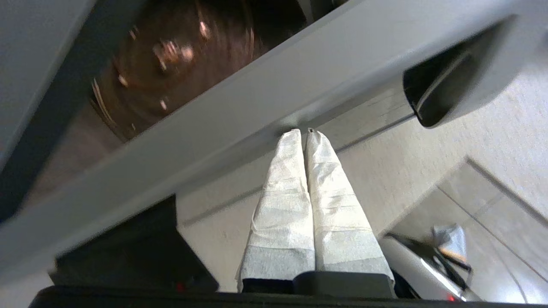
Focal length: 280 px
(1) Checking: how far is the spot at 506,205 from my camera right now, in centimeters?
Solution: 32.5 cm
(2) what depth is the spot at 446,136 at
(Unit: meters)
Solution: 0.342 m
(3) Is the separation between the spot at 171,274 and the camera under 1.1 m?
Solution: yep
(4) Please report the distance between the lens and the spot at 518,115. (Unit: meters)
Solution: 0.320 m
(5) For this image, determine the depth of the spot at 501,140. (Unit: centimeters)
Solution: 32.4 cm
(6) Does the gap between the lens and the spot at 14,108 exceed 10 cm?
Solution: yep
